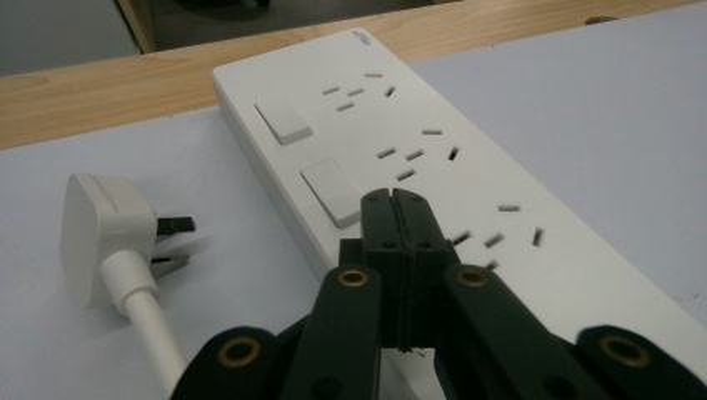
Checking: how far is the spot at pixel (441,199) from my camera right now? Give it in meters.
0.130 m
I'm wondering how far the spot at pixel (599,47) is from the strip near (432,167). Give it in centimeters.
19.3 cm
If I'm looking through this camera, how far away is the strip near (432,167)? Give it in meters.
0.139 m
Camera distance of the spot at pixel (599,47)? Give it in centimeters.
24.2 cm
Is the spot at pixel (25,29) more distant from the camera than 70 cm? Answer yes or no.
yes
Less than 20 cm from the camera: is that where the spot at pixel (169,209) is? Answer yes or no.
yes
